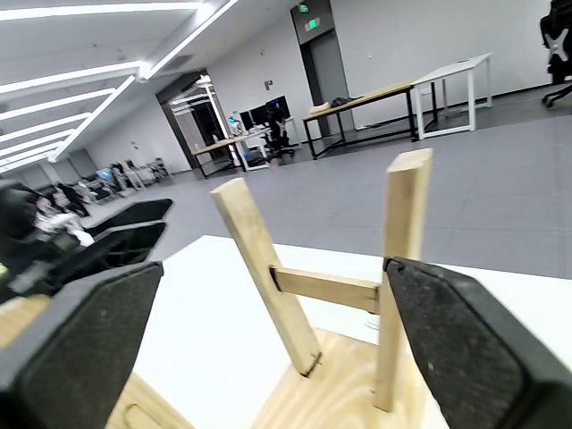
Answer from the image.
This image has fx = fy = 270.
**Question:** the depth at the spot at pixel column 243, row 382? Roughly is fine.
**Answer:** About 33 centimeters.

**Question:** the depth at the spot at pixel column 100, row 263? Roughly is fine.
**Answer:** About 18 centimeters.

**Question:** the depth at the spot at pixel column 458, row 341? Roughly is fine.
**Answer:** About 6 centimeters.

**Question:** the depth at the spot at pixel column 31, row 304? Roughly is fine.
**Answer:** About 17 centimeters.

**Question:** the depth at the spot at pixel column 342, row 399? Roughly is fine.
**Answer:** About 26 centimeters.

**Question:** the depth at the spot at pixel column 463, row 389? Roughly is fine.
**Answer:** About 6 centimeters.

